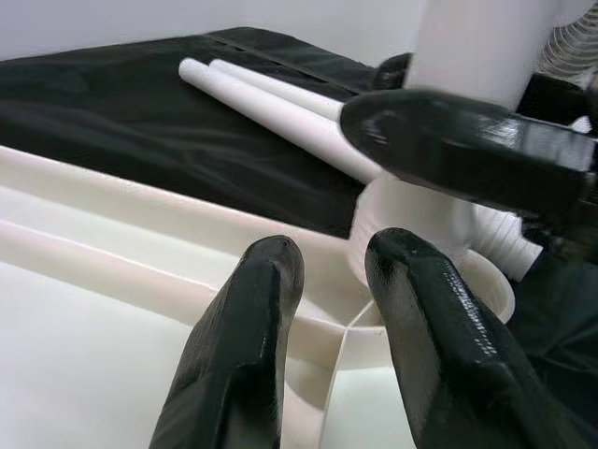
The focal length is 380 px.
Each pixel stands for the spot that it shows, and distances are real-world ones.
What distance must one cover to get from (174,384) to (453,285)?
0.170 ft

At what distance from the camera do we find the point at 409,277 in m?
0.07

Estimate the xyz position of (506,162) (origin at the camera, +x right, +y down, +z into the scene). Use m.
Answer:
(0.048, -0.014, 0.087)

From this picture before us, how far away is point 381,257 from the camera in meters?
0.08

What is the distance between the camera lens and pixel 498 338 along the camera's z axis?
0.197 ft

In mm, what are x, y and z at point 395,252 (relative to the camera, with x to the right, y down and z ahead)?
(20, 6, 79)

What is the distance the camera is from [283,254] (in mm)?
82

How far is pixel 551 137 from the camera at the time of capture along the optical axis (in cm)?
8.6

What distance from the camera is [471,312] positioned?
63mm

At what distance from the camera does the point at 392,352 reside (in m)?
0.08

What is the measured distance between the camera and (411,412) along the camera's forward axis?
0.07m

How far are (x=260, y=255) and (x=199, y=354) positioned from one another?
0.083 feet

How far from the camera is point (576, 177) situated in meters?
0.09

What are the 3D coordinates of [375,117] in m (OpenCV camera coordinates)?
(0.019, -0.028, 0.100)

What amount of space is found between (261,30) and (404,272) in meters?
0.87
